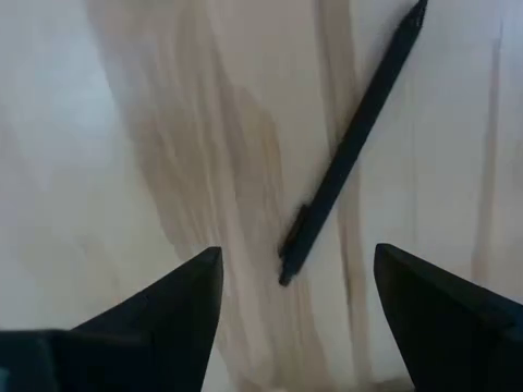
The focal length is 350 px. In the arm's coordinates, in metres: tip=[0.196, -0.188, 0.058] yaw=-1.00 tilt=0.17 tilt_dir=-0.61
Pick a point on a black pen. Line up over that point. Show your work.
Black pen: at (313, 212)
Going straight down, the gripper lands at: (265, 201)
Offset right in the image ≈ 0.024 m
Offset up in the image ≈ -0.006 m
Image right, in the arm's axes = (cos(yaw), sin(yaw)) = (cos(-1.00), sin(-1.00)) = (0.540, -0.841)
Image up, in the arm's axes = (-sin(yaw), cos(yaw)) = (0.841, 0.540)
Move = offset right * image right + offset up * image up = 0.024 * (0.540, -0.841) + (-0.006) * (0.841, 0.540) = (0.008, -0.023) m
New position = tip + move = (0.196, -0.188) + (0.008, -0.023) = (0.204, -0.211) m
Distance to move = sqrt(0.008^2 + (-0.023)^2) = 0.024 m
Lined up before moving (within 0.02 m)? 0.024 >= 0.02, so no
